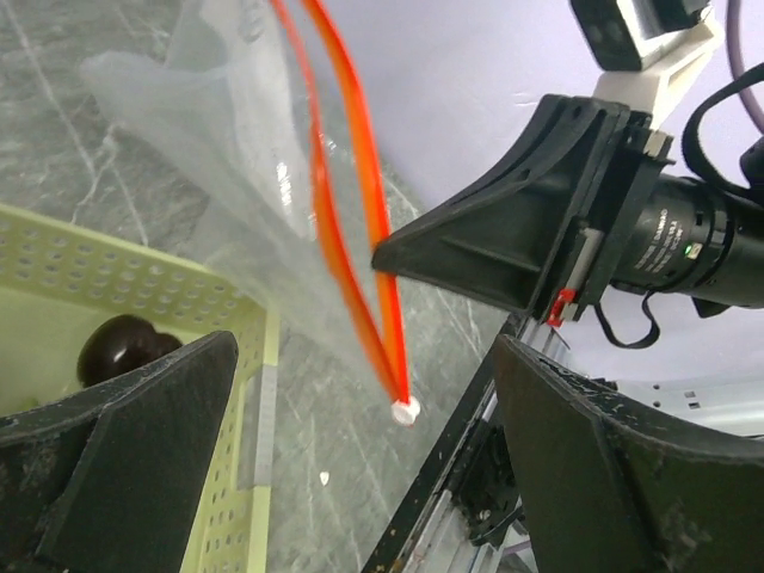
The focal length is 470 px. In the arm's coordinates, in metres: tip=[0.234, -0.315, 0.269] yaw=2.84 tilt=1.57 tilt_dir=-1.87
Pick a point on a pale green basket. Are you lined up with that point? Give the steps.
Pale green basket: pixel (69, 277)
Where the gripper would land if lowered straight down: (159, 515)
Error right in the picture ≈ -0.112 m
Error up in the picture ≈ 0.128 m
Picture right, in the arm's axes = (cos(yaw), sin(yaw)) = (cos(2.84), sin(2.84)) = (-0.955, 0.297)
Picture up, in the arm's axes = (-sin(yaw), cos(yaw)) = (-0.297, -0.955)
Move = error right × picture right + error up × picture up = -0.112 × (-0.955, 0.297) + 0.128 × (-0.297, -0.955) = (0.069, -0.156) m
Target = tip + move = (0.234, -0.315) + (0.069, -0.156) = (0.303, -0.471) m
Distance to move = √(0.069² + (-0.156)²) = 0.171 m
Lined up (within 0.02 m)? 0.171 ≥ 0.02, so no
